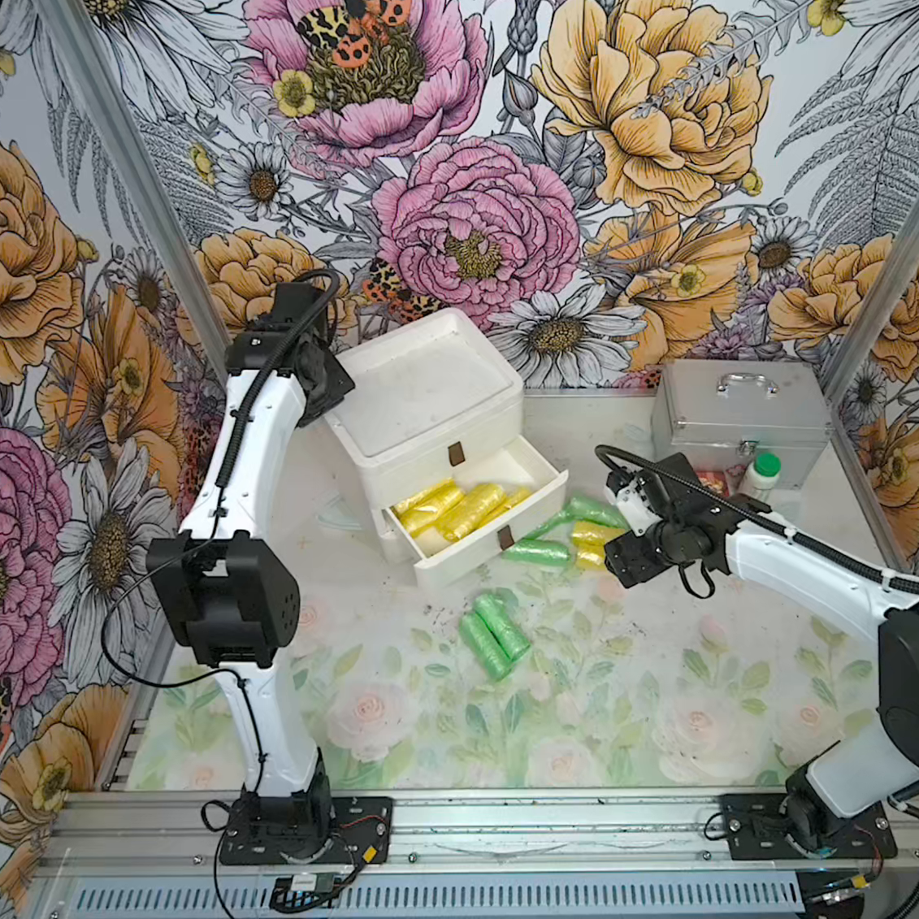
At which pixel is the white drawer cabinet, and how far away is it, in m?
(444, 397), 0.894 m
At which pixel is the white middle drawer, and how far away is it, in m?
(435, 529), 0.919 m
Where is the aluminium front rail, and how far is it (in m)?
(641, 834), 0.767 m
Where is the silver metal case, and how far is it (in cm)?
(704, 423), 100.2 cm
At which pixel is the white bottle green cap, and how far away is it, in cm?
(763, 474), 100.0 cm
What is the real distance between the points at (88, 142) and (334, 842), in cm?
95.7
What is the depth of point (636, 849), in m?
0.74
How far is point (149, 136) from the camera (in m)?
0.89
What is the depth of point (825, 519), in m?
1.05
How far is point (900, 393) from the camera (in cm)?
107.0
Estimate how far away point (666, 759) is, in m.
0.81
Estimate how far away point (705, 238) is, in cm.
101.9
